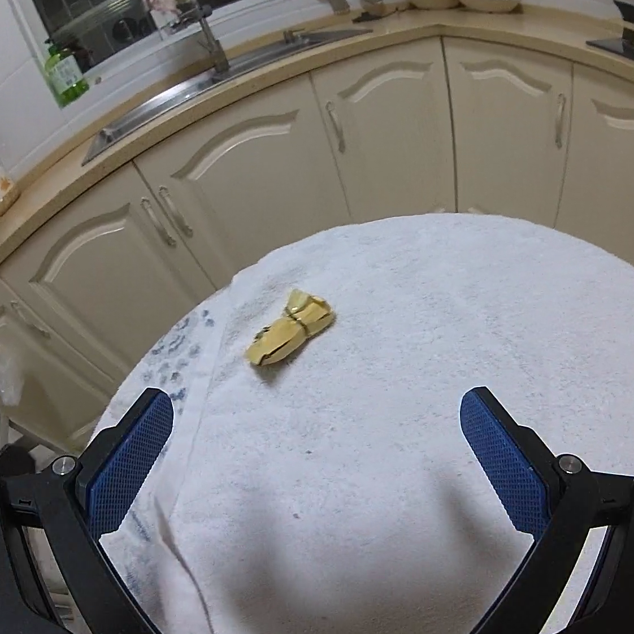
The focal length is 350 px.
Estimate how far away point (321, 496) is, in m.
0.184
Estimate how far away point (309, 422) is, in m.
0.219
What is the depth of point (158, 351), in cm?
30.7
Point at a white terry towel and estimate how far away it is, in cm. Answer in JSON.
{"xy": [491, 370], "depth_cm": 20.3}
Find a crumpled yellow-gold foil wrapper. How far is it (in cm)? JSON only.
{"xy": [290, 334], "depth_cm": 25.0}
